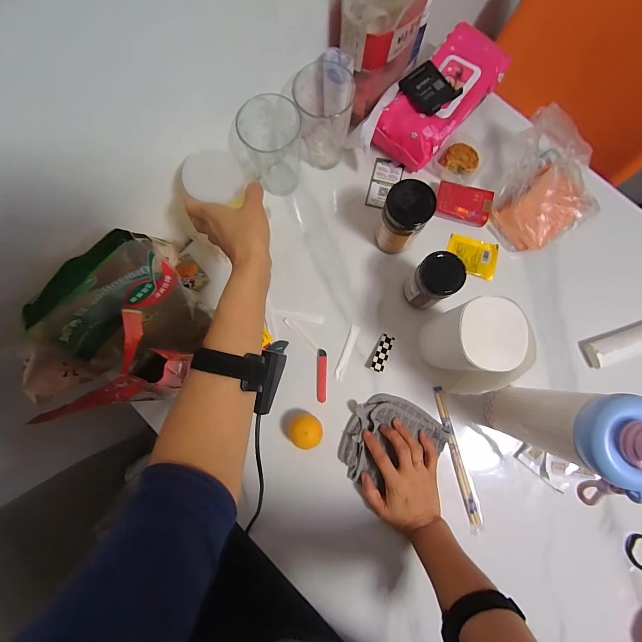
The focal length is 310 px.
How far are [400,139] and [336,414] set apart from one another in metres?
0.437

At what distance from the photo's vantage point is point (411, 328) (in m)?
0.492

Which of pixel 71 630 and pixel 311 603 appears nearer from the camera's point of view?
pixel 71 630

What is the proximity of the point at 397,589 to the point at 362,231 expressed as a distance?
536 millimetres

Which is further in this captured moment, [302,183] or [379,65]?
[302,183]

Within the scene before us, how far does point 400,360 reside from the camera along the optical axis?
0.492m

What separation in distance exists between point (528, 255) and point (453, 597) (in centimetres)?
47.7

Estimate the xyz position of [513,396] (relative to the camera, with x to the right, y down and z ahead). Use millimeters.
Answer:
(253, 99, 413)

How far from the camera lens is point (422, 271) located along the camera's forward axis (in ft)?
1.338

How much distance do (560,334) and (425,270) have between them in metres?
0.261

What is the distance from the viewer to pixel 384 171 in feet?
1.757

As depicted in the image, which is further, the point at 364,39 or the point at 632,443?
the point at 364,39

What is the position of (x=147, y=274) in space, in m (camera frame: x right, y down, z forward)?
(-0.207, -0.055, 0.374)

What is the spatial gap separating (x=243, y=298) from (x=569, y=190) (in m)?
0.518

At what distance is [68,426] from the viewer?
75.5 cm

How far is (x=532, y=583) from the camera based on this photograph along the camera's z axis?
1.472ft

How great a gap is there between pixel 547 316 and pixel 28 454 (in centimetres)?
106.7

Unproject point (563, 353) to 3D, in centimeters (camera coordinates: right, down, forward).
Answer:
(36.9, 5.0, 47.8)

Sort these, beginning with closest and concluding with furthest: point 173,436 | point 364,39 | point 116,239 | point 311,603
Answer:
point 173,436 → point 116,239 → point 364,39 → point 311,603

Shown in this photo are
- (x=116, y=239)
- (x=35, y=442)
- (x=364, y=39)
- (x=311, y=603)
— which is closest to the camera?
(x=116, y=239)

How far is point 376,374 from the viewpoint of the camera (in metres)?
0.485

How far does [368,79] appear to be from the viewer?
1.466 feet

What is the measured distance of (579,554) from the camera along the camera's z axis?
0.449m
